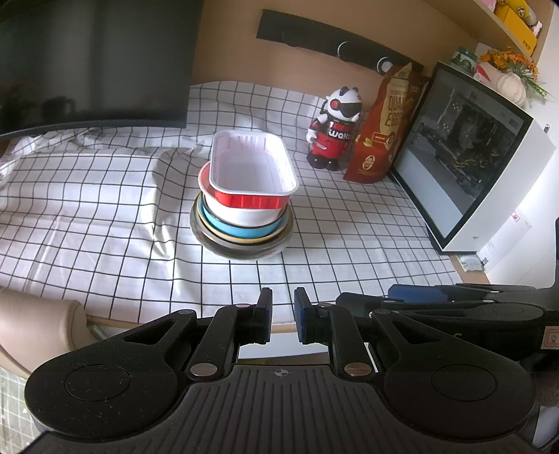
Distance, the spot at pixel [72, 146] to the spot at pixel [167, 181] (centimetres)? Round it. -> 33 cm
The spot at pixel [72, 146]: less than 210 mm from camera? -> no
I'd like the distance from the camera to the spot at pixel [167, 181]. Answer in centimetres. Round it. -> 51 cm
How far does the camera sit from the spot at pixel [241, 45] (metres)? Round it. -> 0.54 m
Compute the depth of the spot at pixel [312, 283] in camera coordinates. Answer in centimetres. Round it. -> 45 cm
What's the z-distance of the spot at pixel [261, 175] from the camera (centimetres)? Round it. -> 40 cm
